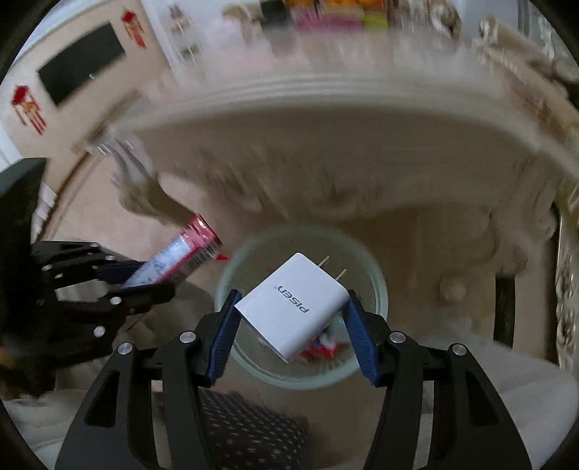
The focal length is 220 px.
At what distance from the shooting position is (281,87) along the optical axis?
0.436ft

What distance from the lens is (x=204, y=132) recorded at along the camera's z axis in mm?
196

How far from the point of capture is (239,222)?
67.6cm

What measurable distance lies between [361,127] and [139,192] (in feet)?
1.429

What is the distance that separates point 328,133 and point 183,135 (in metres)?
0.160

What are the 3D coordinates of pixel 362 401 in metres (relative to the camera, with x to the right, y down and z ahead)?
(0.156, 0.364, 0.379)

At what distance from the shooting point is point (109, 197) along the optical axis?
0.959 metres

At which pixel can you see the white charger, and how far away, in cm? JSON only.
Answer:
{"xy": [293, 307], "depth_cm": 9.7}

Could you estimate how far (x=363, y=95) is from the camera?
0.121m

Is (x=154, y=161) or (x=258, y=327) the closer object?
(x=258, y=327)

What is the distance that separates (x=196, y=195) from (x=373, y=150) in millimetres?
741

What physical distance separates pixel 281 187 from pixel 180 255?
0.512 feet

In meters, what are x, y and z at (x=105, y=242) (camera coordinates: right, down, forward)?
(-0.905, 0.020, 0.794)

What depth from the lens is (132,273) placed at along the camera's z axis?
0.465 ft

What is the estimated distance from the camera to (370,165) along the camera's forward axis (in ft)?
0.676

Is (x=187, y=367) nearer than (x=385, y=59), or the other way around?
(x=187, y=367)

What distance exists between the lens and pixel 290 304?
9.8cm

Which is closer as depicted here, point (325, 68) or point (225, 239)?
point (325, 68)
